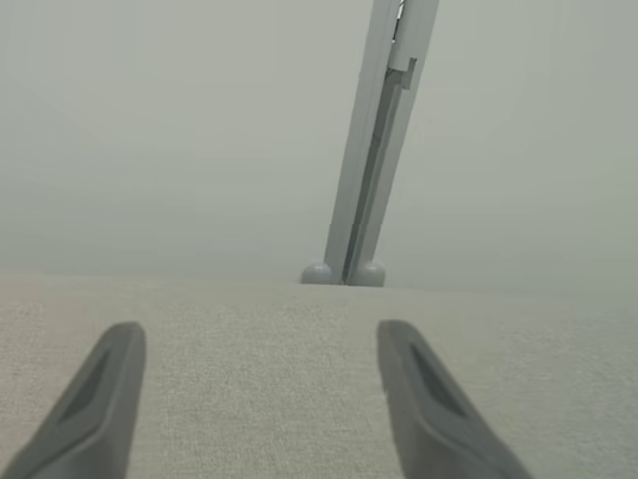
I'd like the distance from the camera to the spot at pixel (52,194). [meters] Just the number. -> 0.668
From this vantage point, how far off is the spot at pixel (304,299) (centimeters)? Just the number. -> 41.3
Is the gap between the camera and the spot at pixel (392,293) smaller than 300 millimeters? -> no
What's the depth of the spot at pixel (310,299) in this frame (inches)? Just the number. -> 16.3
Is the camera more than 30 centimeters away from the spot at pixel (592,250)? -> yes
